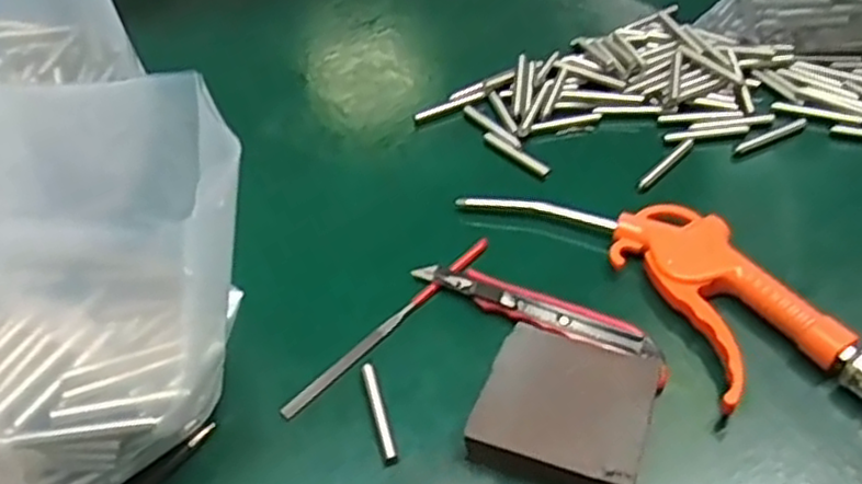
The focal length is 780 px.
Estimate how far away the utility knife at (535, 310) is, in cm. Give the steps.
Opposite edges: (414, 269), (660, 353)
Real span across the view: about 14.4 cm
Span in the image = sqrt((660 - 414)^2 + (353 - 269)^2) = 260 px
Depth = focal length * real span / span in the image = 780 * 14.4 / 260 = 43.2 cm
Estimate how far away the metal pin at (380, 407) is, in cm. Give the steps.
Opposite edges: (366, 362), (392, 464)
Real span across the view: about 5.4 cm
Span in the image = sqrt((392 - 366)^2 + (464 - 362)^2) = 105 px
Depth = focal length * real span / span in the image = 780 * 5.4 / 105 = 40.1 cm
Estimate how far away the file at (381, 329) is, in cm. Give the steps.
Opposite edges: (282, 417), (487, 242)
Real span across the view: about 15.2 cm
Span in the image = sqrt((487 - 282)^2 + (417 - 242)^2) = 270 px
Depth = focal length * real span / span in the image = 780 * 15.2 / 270 = 43.9 cm
